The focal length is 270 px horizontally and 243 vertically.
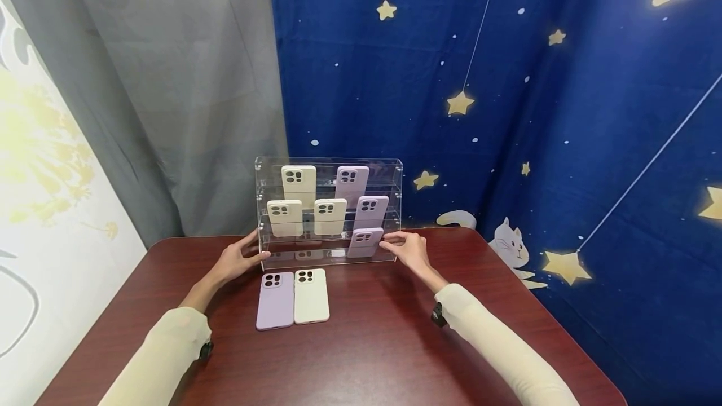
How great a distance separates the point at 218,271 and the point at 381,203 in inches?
15.26

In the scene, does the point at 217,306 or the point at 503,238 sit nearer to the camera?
the point at 217,306

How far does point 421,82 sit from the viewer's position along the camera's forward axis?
616mm

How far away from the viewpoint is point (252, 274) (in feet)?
2.162

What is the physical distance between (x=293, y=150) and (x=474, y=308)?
0.547 m

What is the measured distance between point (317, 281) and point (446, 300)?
1.044 feet

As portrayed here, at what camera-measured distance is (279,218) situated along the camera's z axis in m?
0.623

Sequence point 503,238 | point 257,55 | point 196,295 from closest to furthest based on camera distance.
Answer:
1. point 196,295
2. point 257,55
3. point 503,238

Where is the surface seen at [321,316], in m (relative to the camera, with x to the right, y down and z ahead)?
(-0.102, 0.276, 0.583)

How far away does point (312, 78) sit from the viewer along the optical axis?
568 mm

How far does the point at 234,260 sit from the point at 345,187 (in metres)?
0.304

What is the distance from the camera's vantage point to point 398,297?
0.653 meters

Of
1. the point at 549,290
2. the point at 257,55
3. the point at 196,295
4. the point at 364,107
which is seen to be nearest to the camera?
the point at 196,295

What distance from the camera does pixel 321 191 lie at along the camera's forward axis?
0.703 metres

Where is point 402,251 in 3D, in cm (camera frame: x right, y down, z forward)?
(7.9, 12.2, 59.7)

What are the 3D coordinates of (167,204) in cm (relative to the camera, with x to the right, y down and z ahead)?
(-55.7, 0.5, 74.3)

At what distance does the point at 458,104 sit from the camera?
669mm

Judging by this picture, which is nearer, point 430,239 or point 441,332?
point 441,332

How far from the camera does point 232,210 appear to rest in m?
0.744

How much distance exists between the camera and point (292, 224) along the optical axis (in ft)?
2.701

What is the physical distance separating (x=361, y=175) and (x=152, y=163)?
55.2 centimetres

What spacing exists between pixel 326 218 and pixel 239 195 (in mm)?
261

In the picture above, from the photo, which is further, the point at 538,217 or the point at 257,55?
the point at 538,217
